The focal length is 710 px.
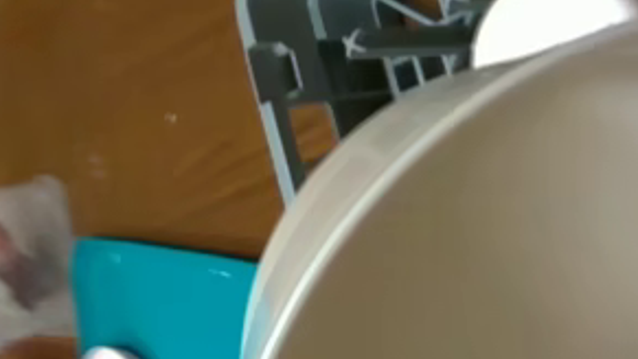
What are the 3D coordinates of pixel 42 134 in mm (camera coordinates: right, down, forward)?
(-309, -50, 764)

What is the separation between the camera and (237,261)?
53.6 centimetres

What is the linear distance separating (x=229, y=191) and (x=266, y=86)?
0.690 feet

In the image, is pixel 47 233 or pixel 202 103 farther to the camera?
pixel 47 233

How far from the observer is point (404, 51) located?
12.96 inches

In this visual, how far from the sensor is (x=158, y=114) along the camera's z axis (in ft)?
1.95

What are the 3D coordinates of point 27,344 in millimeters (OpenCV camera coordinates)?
(-373, 212, 875)

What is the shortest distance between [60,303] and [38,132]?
7.69 inches

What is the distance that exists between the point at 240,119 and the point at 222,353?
19.0 cm

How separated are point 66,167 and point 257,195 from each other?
0.31m

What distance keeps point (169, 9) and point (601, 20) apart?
0.42 metres

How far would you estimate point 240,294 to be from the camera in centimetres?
53.8

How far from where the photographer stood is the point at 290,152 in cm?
33.6

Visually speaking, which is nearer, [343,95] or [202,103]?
[343,95]

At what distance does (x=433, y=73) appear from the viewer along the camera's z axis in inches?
14.80

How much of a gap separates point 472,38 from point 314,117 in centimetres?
8.6

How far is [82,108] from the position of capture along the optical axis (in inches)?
27.14

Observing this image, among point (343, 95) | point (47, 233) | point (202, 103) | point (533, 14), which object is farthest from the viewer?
point (47, 233)

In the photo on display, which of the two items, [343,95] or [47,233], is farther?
[47,233]

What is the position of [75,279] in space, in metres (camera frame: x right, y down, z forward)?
(-0.262, 0.107, 0.741)

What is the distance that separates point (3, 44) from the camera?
0.81 m

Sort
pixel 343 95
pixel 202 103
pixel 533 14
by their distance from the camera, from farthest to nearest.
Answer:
1. pixel 202 103
2. pixel 343 95
3. pixel 533 14

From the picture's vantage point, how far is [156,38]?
58.2cm
